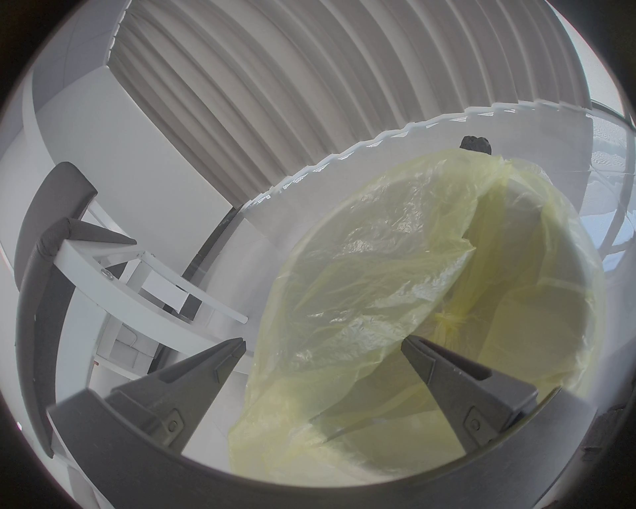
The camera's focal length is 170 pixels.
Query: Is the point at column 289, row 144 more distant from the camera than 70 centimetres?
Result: yes
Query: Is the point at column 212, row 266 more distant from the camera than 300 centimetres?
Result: no
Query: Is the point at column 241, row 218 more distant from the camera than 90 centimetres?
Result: yes
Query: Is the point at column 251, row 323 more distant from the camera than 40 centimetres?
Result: yes
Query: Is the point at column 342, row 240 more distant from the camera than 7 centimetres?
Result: yes
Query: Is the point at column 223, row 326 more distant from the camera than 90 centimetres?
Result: no
